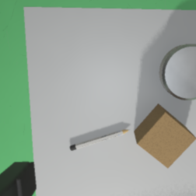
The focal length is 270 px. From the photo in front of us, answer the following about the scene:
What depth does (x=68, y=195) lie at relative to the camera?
1.632ft

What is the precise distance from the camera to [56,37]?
17.82 inches

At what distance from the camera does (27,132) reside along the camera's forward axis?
1.580ft

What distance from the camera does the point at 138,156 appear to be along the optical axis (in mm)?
477

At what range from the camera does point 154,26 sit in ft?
1.446

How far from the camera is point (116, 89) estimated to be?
46.0 cm
